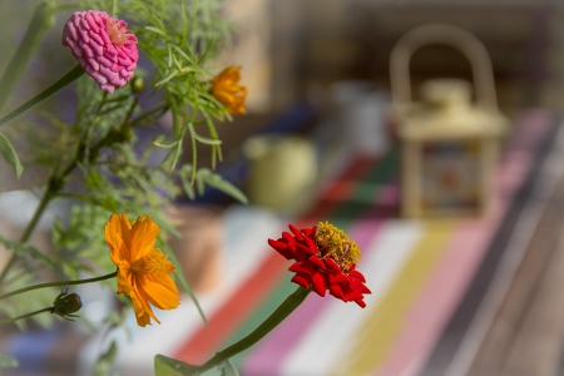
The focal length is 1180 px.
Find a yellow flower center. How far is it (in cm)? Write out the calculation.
Location: (336, 246)
Endpoints: (317, 226), (355, 263)
Size in the image = √((355 - 317)² + (263 - 226)²) = 53 px
Real size ≈ 2.5 cm
Depth = focal length × real size / size in the image = 1180 × 2.5 / 53 = 55.7 cm
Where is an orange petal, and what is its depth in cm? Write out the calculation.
Location: (119, 238)
Endpoints: (117, 216), (120, 262)
Size in the image = √((120 - 117)² + (262 - 216)²) = 46 px
Real size ≈ 2.1 cm
Depth = focal length × real size / size in the image = 1180 × 2.1 / 46 = 53.9 cm
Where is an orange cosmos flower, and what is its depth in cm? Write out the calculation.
Location: (141, 266)
Endpoints: (120, 213), (159, 322)
Size in the image = √((159 - 120)² + (322 - 213)²) = 116 px
Real size ≈ 5.4 cm
Depth = focal length × real size / size in the image = 1180 × 5.4 / 116 = 54.9 cm
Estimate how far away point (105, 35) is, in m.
0.557
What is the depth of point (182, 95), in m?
0.660
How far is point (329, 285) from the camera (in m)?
0.536
